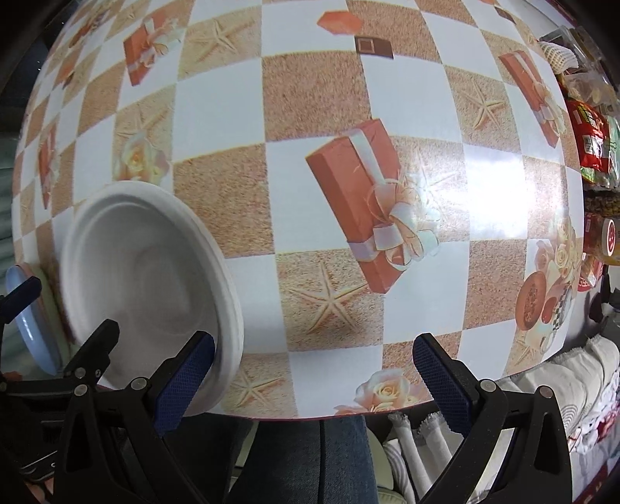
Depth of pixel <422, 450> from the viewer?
About 67.4 centimeters
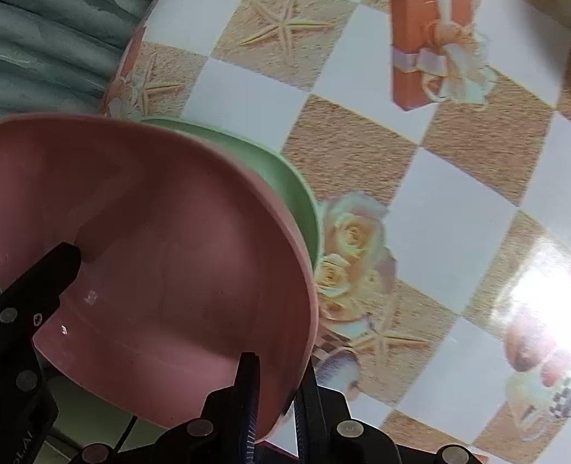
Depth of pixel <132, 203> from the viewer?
About 11.0 centimeters
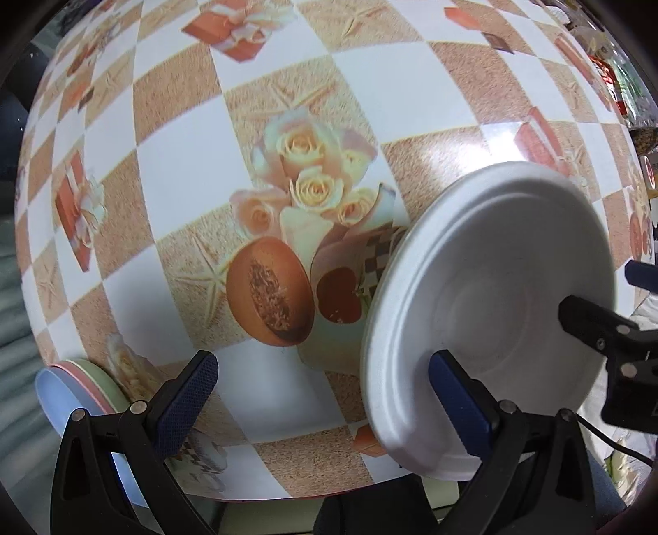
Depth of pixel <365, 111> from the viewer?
About 10.3 centimeters
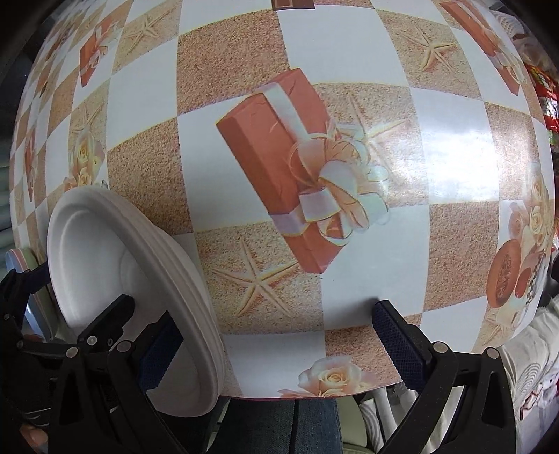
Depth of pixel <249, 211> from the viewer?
About 12.7 centimeters
